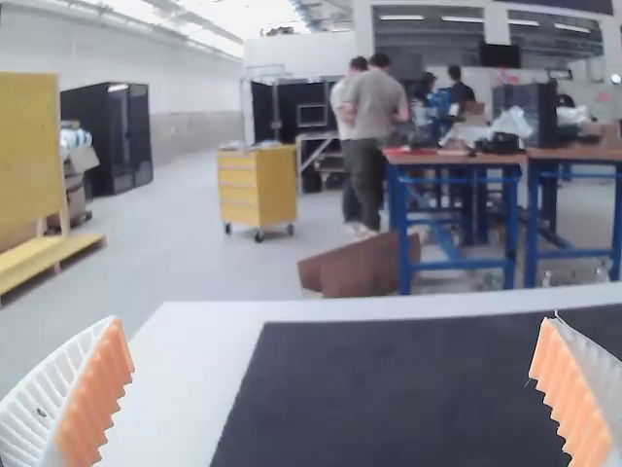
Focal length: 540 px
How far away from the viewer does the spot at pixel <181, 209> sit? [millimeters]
Estimated at 6520 mm.
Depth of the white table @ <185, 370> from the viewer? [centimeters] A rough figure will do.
83 cm, roughly.
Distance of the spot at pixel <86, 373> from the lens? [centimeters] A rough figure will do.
It's about 10 cm away.
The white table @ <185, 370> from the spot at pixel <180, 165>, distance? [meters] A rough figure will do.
It's about 8.20 m.
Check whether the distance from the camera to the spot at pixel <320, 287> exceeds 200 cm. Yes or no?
Yes
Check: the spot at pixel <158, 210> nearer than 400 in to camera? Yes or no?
Yes
